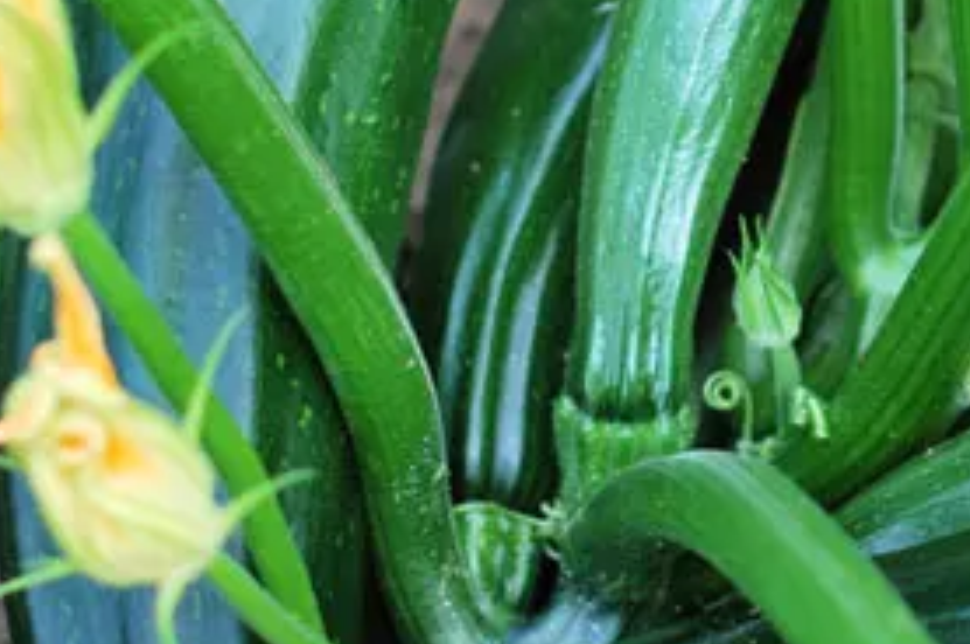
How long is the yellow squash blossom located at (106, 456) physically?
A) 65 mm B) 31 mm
A)
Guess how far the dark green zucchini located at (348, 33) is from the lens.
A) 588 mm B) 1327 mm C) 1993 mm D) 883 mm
D)
